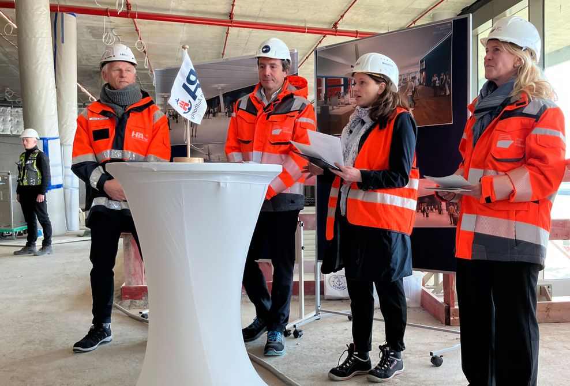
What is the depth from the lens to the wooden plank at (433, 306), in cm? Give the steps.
Edge pixels: (423, 287), (449, 324)
Physical size across the line of sight ≈ 33.6 cm
Size in the image = √((449 - 423)² + (324 - 287)²) = 45 px
Focal length ≈ 470 px
Depth = focal length · physical size / size in the image = 470 · 33.6 / 45 = 350.9 cm
